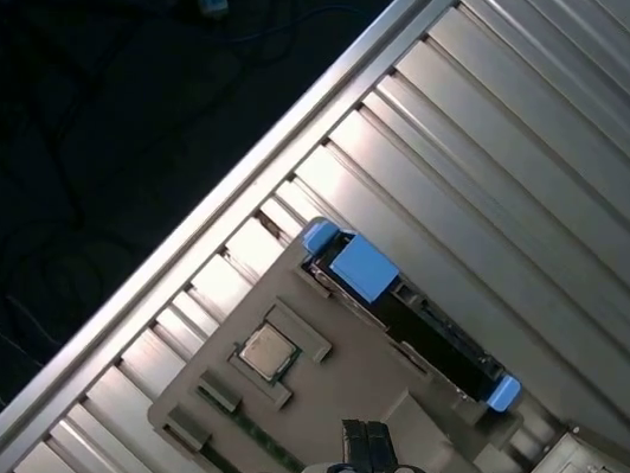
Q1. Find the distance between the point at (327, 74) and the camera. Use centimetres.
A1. 38.5 centimetres

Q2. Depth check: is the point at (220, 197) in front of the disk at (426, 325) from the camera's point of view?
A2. no

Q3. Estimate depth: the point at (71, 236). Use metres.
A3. 1.207 metres

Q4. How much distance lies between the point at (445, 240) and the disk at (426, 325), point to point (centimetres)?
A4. 17.3 centimetres

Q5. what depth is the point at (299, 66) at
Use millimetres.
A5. 1232 millimetres

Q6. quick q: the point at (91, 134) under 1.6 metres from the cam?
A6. yes

